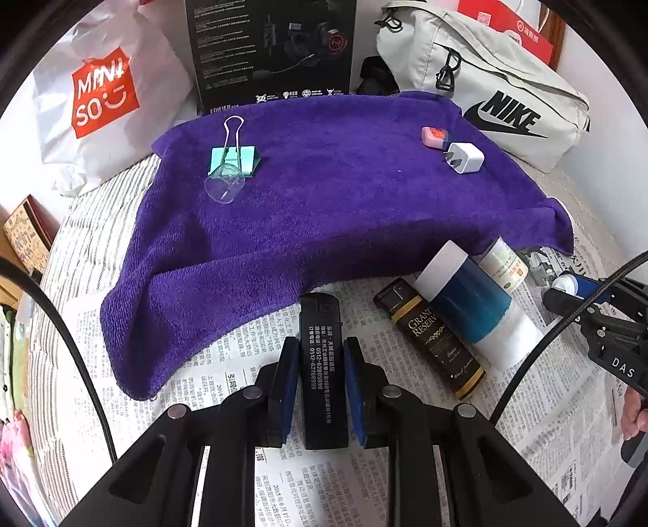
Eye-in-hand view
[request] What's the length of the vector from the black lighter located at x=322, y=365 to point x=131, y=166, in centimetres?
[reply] 32.9 centimetres.
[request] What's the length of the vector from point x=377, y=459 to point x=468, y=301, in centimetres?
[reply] 9.0 centimetres.
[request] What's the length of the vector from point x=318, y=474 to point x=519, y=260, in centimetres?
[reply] 17.2 centimetres.
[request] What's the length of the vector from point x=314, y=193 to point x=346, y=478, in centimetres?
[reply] 18.3 centimetres.
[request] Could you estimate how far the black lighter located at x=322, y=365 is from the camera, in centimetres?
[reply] 11.1 centimetres.
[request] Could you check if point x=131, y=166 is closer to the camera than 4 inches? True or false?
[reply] False.
